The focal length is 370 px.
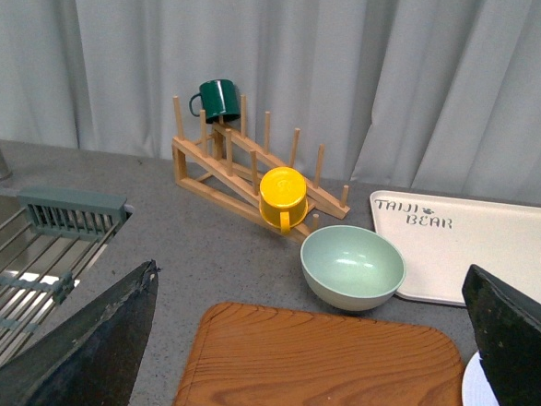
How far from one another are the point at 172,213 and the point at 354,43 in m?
0.427

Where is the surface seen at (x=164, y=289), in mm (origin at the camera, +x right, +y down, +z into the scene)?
(-142, 115, 491)

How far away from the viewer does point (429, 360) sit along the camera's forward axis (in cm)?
41.0

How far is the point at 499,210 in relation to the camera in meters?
0.708

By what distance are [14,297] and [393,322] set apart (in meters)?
0.554

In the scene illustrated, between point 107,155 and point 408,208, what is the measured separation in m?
0.650

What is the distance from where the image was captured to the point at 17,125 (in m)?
0.827

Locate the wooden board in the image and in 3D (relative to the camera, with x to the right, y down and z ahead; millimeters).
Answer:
[314, 368], at (48, 179, 393)

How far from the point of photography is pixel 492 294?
0.085 meters

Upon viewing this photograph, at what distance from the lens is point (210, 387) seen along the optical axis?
369 millimetres

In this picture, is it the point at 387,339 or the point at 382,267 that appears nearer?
the point at 387,339

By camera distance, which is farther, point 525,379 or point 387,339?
point 387,339

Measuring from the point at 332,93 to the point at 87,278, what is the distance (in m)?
0.504

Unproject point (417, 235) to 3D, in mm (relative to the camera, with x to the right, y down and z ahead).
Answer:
(250, 56, 624)

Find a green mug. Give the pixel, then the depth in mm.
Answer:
(218, 98), 697 mm

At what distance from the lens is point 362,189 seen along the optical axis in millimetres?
746

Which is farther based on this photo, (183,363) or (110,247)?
(110,247)

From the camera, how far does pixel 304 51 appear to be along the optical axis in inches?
25.92

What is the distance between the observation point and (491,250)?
0.602 meters

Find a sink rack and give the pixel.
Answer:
[34,258]
